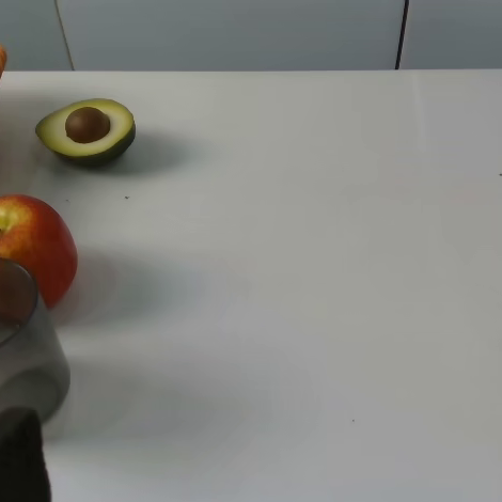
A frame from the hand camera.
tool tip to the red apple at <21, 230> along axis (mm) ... 297
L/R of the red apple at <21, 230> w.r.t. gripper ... left
